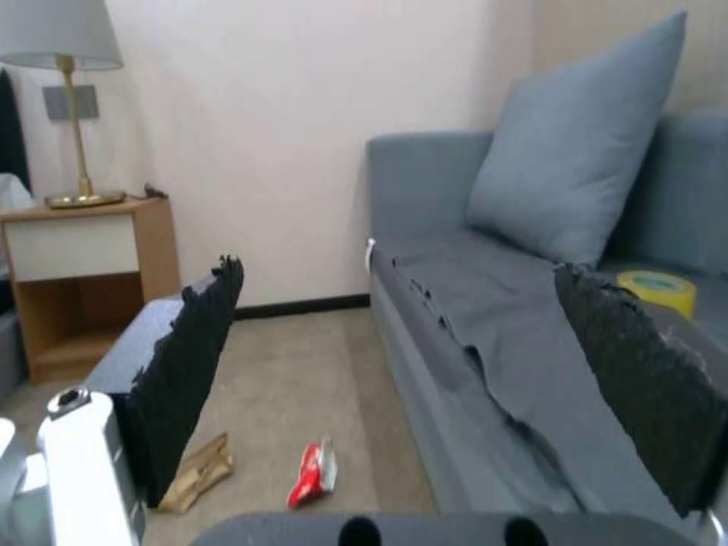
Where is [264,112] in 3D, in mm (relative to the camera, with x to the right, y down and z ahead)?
(-415, -499, 1520)

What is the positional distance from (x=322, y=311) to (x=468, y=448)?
1.25 metres

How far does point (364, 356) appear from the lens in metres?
1.34

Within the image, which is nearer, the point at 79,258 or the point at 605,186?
the point at 605,186

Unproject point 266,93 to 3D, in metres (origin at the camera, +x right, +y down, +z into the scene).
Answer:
(-0.403, -0.554, 1.510)

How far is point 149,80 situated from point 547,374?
1595 millimetres

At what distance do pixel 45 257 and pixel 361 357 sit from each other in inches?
41.72

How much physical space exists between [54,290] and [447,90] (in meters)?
1.64

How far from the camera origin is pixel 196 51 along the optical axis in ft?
4.75

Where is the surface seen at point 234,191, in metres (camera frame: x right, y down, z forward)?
(-0.549, -0.260, 1.557)

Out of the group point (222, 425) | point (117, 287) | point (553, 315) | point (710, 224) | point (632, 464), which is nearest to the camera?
point (632, 464)

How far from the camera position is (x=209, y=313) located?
10.7 cm

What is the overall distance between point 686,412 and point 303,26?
163.6cm

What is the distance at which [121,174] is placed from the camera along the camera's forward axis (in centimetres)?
148.6

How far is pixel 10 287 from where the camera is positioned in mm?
1216

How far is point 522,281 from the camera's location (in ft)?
2.79

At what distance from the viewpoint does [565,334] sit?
0.62 m

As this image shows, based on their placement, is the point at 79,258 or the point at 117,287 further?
the point at 117,287

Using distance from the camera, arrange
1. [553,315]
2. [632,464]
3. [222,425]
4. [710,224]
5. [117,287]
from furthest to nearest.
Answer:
[117,287], [222,425], [710,224], [553,315], [632,464]

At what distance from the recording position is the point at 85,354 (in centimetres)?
126.3

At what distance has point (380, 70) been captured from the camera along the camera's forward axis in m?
1.55

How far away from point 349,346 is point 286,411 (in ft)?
1.23
